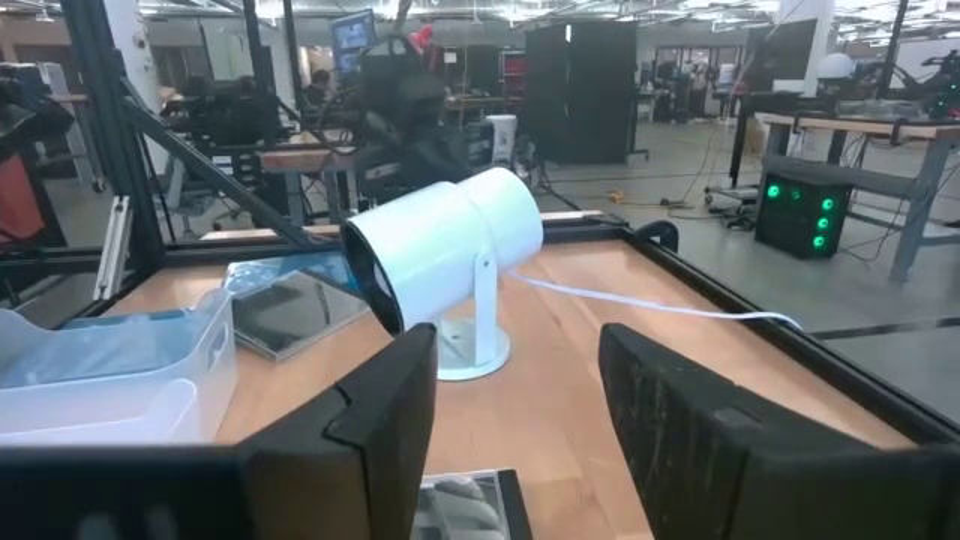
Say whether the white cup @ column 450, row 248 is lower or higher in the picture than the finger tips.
Higher
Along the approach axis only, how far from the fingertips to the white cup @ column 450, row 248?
About 26.8 cm
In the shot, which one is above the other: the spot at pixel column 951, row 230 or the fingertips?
The spot at pixel column 951, row 230
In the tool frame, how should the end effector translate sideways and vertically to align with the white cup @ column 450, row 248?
3.4 cm to the left, then 6.2 cm down
